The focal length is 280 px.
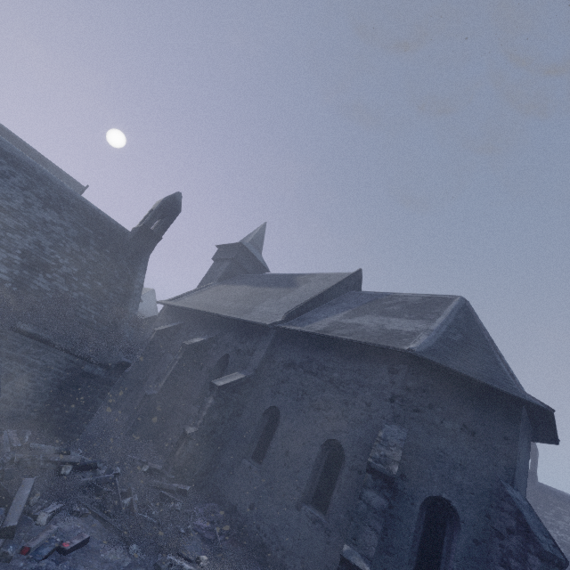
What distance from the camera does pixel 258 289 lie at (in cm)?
2005

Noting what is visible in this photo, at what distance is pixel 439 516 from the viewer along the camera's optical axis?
24.3ft

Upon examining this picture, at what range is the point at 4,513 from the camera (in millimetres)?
5688

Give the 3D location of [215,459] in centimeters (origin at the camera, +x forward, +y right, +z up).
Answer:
(1102, -267, -673)

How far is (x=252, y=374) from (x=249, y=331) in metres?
2.43

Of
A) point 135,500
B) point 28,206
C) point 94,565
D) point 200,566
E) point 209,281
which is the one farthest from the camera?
point 209,281

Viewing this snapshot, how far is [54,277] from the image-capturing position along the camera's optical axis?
10.9m

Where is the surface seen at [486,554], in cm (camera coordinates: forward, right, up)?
(696, 492, -658)

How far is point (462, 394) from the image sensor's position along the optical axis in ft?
27.8

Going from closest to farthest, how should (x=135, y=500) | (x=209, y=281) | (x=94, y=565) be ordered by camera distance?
(x=94, y=565) < (x=135, y=500) < (x=209, y=281)

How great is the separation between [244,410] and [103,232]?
11430 mm

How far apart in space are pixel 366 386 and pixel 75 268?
12377 mm

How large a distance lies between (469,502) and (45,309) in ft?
45.2

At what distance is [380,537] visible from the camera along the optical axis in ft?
22.5

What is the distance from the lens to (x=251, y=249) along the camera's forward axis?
2739cm

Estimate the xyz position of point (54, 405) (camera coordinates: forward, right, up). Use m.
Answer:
(9.37, -7.57, -3.97)

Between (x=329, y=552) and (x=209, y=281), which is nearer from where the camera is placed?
(x=329, y=552)

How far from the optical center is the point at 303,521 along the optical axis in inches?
319

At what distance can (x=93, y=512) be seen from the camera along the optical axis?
702cm

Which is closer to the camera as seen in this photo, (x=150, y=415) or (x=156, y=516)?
(x=156, y=516)

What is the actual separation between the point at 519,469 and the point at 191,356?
44.3ft

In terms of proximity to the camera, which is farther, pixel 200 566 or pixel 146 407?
pixel 146 407

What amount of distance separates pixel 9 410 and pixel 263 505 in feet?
27.7
